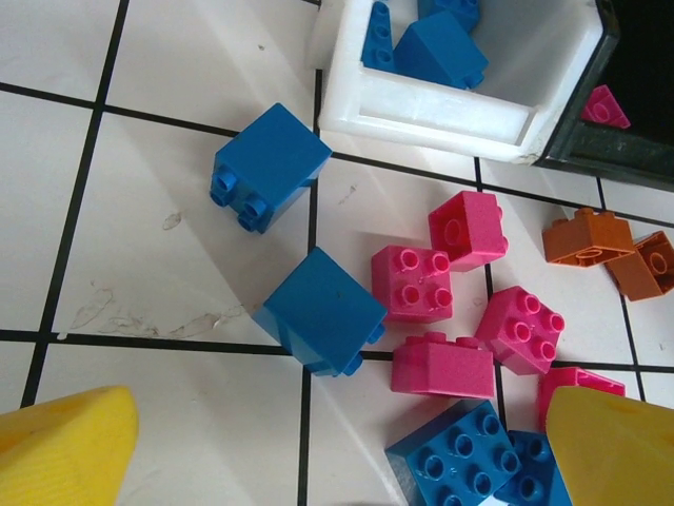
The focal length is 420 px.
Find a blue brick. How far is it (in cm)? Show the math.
Position in the image: (323, 310)
Opposite edges: (283, 281), (359, 350)
Span in pixels = sqrt((359 - 283)^2 + (350 - 281)^2) = 103 px
Physical span: about 3.8 cm
Depth = focal length * physical span / span in pixels = 420 * 3.8 / 103 = 15.5 cm
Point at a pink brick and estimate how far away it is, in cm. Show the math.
Position in the image: (442, 365)
Opposite edges: (393, 360), (493, 368)
Span in pixels = sqrt((493 - 393)^2 + (368 - 360)^2) = 100 px
Physical span: about 4.2 cm
Depth = focal length * physical span / span in pixels = 420 * 4.2 / 100 = 17.6 cm
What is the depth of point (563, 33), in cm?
19.8
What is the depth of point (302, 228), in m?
0.197
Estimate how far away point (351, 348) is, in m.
0.155
